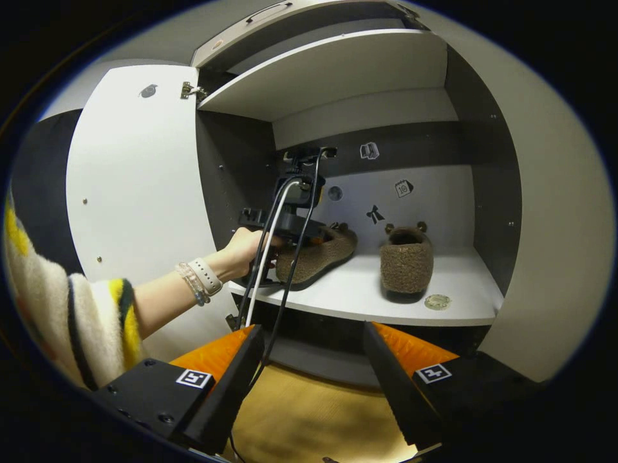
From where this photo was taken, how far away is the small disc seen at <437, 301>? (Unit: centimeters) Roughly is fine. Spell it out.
Twenty-two centimetres.
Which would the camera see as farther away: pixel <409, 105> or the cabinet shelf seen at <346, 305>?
Pixel <409, 105>.
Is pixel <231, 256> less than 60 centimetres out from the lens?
Yes.
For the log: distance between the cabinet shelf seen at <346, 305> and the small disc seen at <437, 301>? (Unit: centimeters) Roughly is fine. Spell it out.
Thirteen centimetres.
